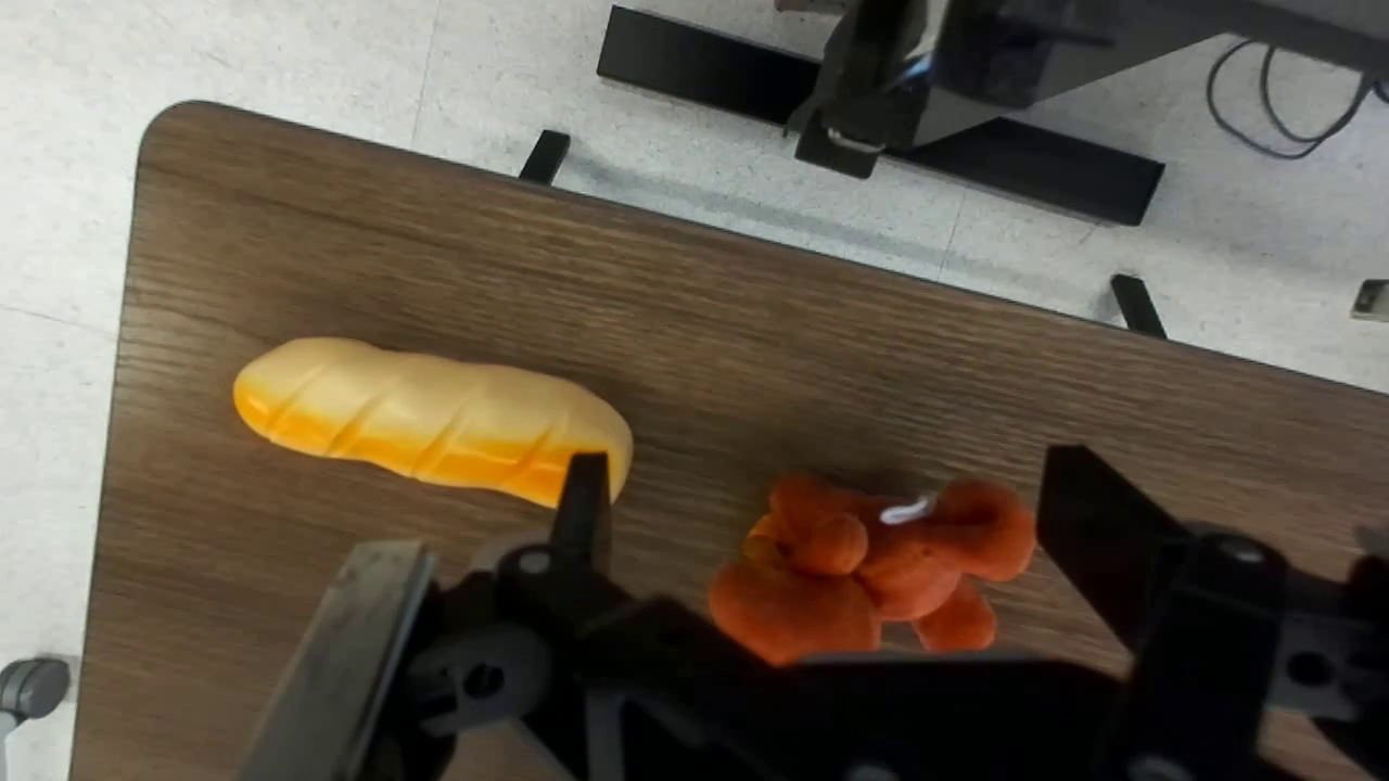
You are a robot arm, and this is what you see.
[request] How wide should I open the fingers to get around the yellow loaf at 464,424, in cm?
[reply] Around 3.1 cm.
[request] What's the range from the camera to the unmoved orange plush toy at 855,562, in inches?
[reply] Around 6.7 in.
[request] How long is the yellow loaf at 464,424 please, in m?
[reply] Around 0.100 m.
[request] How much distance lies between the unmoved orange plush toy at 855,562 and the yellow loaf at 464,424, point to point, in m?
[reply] Around 0.099 m.
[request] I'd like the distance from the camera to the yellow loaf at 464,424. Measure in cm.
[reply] Around 19.7 cm.
